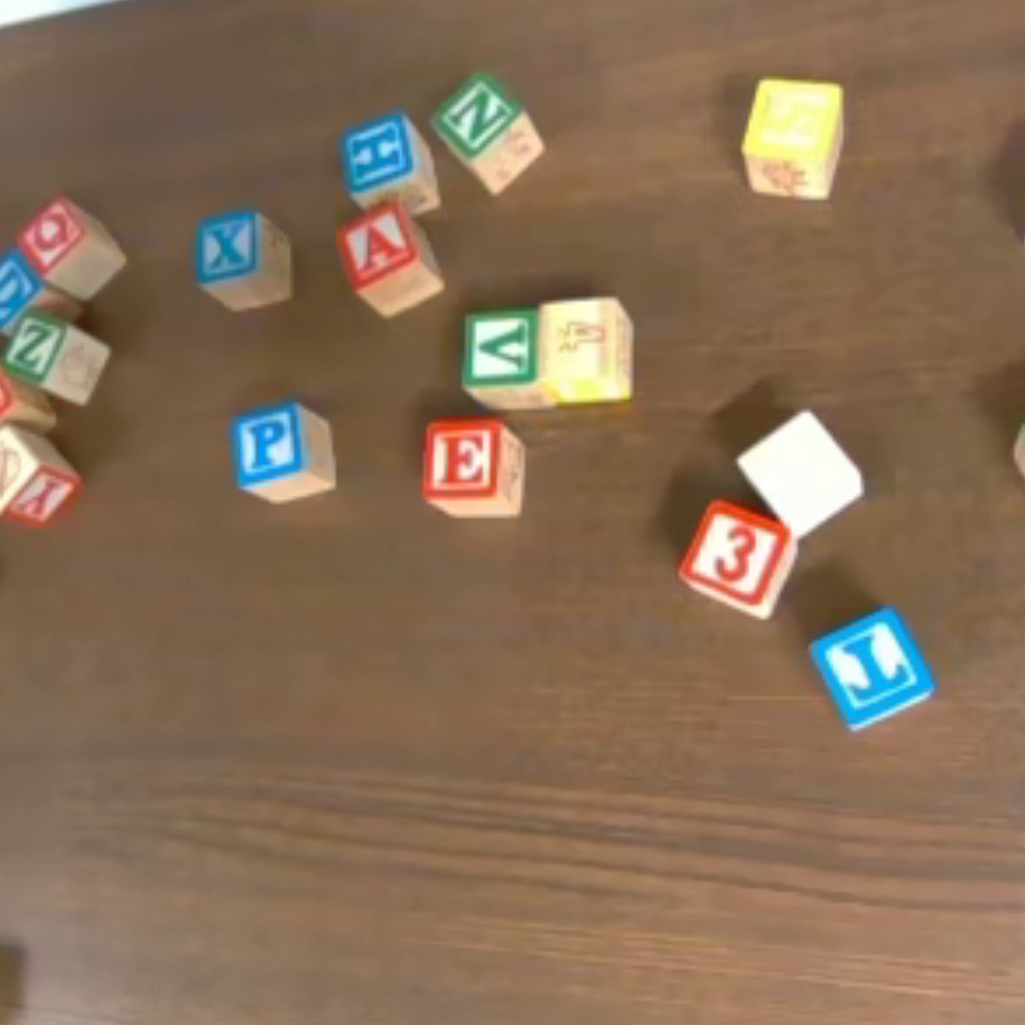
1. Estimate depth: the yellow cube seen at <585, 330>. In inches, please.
16.8 inches.
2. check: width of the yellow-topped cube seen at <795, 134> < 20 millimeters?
No.
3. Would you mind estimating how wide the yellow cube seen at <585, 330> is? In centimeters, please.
Close to 3.4 centimeters.
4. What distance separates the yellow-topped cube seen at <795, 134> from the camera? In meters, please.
The yellow-topped cube seen at <795, 134> sits about 0.419 meters away.
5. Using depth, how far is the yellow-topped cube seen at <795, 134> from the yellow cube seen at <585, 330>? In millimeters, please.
Around 105 millimeters.
